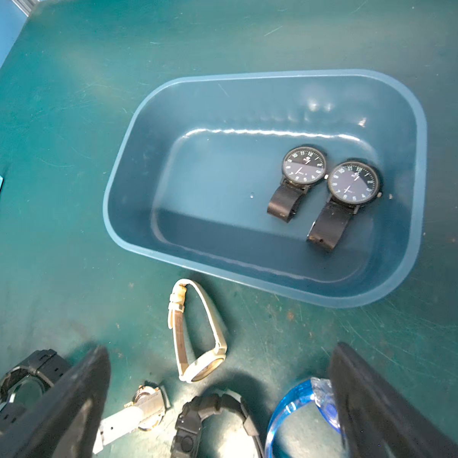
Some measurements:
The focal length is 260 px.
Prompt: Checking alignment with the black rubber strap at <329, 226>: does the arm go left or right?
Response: The answer is right.

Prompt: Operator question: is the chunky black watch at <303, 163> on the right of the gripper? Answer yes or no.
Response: Yes.

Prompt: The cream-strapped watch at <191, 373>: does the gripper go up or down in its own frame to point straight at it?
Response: Shift down.

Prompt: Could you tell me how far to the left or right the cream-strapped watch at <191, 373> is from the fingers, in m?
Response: It's 0.017 m to the left.

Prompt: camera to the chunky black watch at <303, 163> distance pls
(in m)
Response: Depth: 0.242 m.

